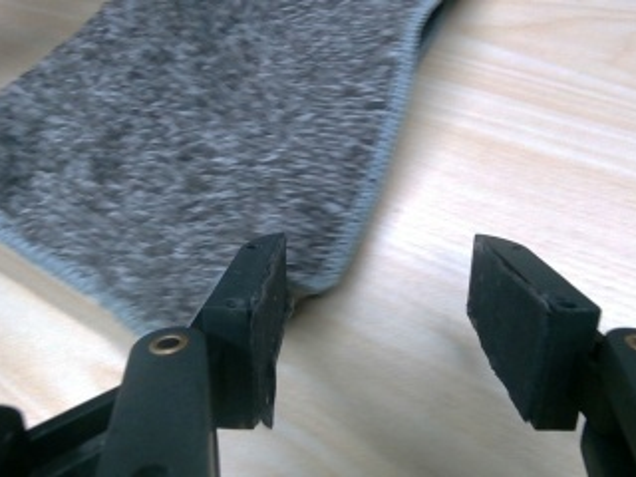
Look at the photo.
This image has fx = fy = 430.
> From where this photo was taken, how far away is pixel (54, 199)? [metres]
0.149 m.
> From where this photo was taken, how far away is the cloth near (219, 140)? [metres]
0.155 m.
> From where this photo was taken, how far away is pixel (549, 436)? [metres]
0.098 m.
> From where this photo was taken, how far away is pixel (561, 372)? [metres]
0.067 m.
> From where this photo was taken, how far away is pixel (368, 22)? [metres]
0.170 m.
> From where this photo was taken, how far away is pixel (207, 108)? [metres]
0.168 m.
